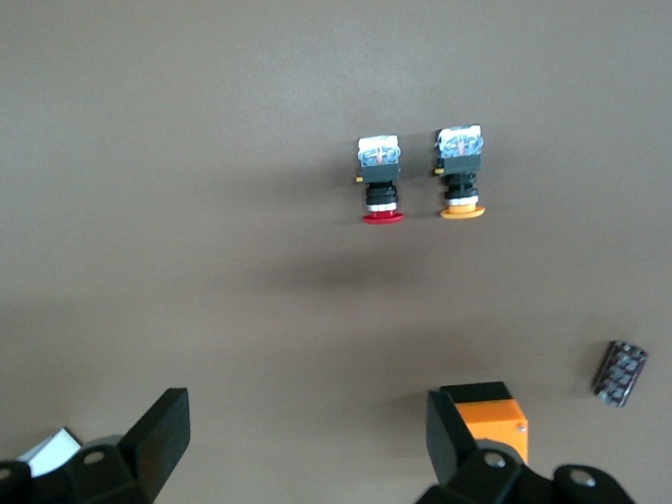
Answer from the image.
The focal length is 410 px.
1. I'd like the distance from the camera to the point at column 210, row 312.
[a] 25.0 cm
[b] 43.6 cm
[b] 43.6 cm
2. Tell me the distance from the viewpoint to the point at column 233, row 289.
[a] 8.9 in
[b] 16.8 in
[b] 16.8 in
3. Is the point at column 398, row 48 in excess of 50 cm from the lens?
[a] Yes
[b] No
[b] No
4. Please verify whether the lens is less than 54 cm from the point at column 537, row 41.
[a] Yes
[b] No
[a] Yes
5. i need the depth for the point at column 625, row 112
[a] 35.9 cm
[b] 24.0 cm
[a] 35.9 cm
